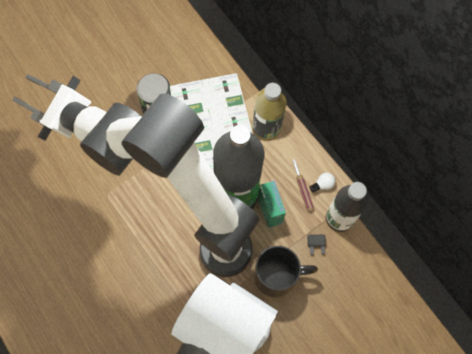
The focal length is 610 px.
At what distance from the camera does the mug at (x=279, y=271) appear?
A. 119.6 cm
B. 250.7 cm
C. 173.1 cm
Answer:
A. 119.6 cm
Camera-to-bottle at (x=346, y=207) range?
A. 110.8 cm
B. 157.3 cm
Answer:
A. 110.8 cm
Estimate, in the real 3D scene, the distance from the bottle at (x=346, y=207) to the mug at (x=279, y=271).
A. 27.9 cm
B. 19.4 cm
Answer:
B. 19.4 cm
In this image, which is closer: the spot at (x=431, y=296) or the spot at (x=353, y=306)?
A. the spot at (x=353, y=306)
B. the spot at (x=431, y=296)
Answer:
A. the spot at (x=353, y=306)
